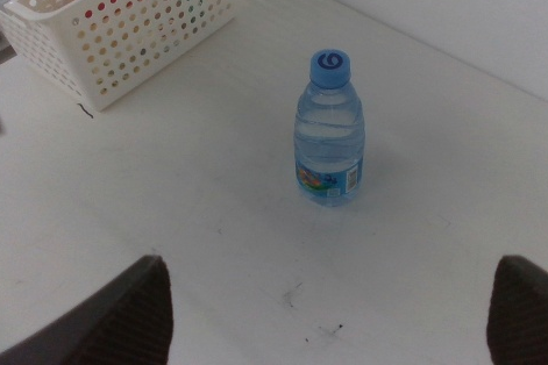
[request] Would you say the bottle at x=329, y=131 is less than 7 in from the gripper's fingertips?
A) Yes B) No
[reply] B
